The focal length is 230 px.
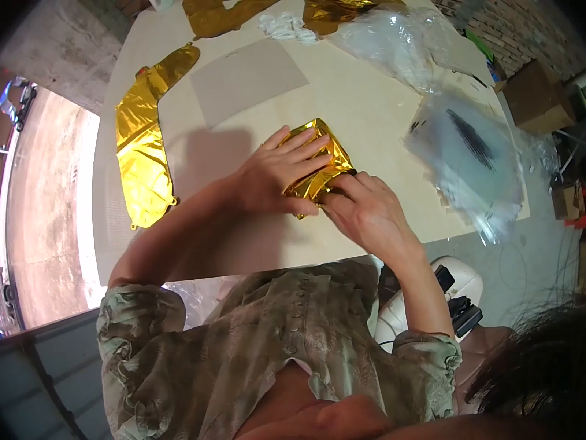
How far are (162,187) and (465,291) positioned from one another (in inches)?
36.72

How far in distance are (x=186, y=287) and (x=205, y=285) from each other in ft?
0.414

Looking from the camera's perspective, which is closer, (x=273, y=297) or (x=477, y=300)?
(x=273, y=297)

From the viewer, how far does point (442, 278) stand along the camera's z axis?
0.613 m

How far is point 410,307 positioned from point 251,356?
241 millimetres

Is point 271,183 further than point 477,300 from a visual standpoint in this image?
No

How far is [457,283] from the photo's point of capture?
603 millimetres

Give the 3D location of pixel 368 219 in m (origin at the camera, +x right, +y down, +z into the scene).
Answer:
(0.088, -0.002, 0.253)

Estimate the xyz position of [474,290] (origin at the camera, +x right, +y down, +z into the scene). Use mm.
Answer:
(667, 247, 597)

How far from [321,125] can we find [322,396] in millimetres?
362

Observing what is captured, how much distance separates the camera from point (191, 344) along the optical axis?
9.16 inches

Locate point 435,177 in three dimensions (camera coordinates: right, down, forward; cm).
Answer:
(23.1, -7.3, 31.1)

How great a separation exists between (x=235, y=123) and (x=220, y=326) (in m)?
0.321

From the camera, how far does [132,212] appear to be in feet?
1.176

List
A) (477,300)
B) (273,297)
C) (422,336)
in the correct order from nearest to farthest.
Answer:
(422,336) < (273,297) < (477,300)

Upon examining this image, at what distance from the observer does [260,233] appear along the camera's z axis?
12.78 inches

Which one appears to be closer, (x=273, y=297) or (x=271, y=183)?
(x=271, y=183)

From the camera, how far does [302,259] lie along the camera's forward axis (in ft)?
1.089

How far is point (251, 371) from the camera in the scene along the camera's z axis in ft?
0.675

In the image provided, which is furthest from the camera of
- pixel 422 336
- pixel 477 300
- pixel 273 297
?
pixel 477 300

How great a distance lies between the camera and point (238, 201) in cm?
28.2

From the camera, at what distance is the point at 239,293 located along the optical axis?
41.1 cm

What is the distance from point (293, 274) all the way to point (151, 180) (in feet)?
1.156
